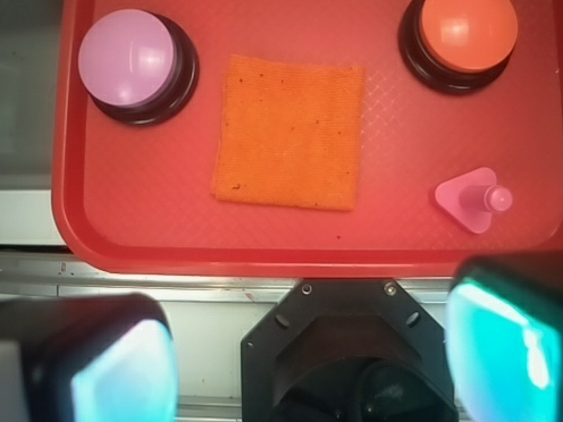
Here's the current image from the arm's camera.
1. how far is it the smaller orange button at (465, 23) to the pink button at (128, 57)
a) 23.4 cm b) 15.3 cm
a)
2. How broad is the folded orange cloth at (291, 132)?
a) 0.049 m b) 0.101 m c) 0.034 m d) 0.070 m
b)
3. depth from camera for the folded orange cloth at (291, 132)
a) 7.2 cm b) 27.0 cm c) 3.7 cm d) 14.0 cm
b)
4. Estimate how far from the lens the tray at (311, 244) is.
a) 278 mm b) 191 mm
a)
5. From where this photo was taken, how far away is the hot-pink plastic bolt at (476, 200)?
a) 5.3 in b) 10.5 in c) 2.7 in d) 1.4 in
b)
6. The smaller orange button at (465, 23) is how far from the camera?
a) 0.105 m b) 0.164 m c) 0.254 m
c)
